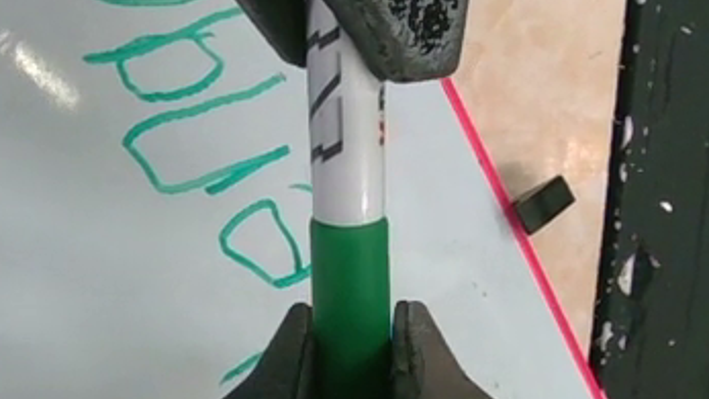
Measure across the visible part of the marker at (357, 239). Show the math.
Actual span ~ 1.0 cm
Edge pixels: (311, 241), (387, 238)
Span in pixels = sqrt((387 - 311)**2 + (241 - 238)**2) = 76 px
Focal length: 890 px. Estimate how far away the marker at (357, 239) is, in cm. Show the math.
Distance = focal length * actual span / span in pixels = 890 * 1.0 / 76 = 11.7 cm
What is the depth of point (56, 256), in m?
0.22
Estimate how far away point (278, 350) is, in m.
0.12
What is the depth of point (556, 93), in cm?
38.5
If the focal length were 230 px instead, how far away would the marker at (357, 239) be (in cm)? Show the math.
Distance = focal length * actual span / span in pixels = 230 * 1.0 / 76 = 3.0 cm
